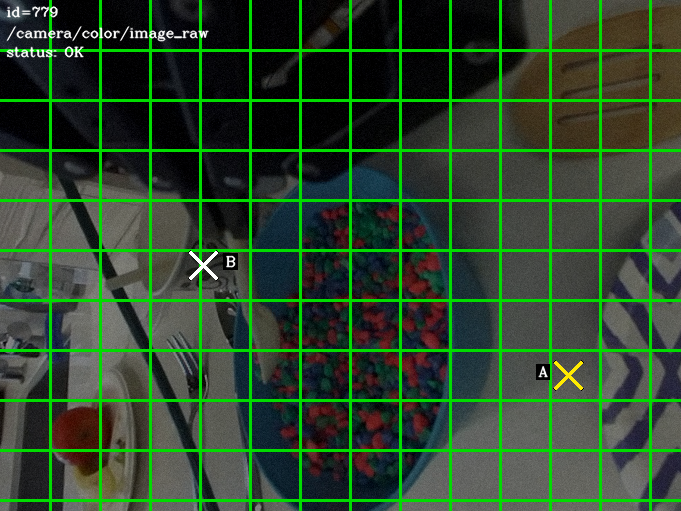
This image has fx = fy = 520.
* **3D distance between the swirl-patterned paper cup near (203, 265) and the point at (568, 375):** 20.3 cm
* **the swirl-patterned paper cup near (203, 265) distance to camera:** 30.9 cm
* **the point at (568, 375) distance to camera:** 22.7 cm
